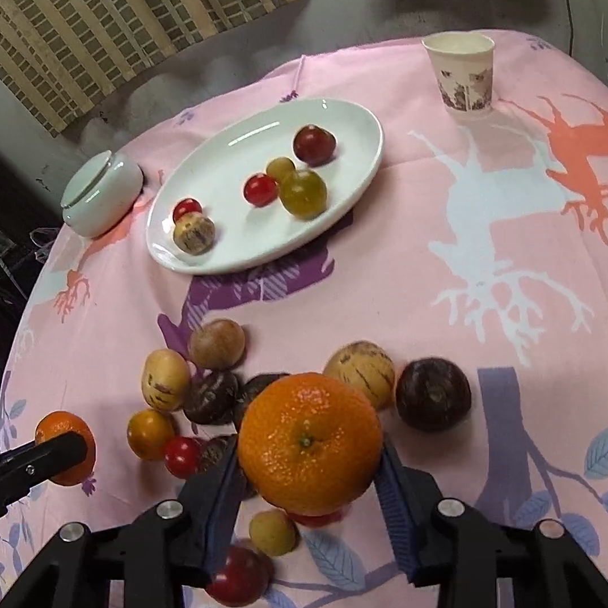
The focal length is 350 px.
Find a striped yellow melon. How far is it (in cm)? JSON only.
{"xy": [361, 371], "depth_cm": 18.3}
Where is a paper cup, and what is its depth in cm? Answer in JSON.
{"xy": [465, 74], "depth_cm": 22.1}
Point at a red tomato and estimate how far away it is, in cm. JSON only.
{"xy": [182, 456], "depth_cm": 21.6}
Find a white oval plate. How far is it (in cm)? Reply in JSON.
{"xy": [345, 172], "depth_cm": 28.8}
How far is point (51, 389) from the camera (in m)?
0.34
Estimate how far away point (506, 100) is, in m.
0.26
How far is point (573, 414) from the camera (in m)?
0.16
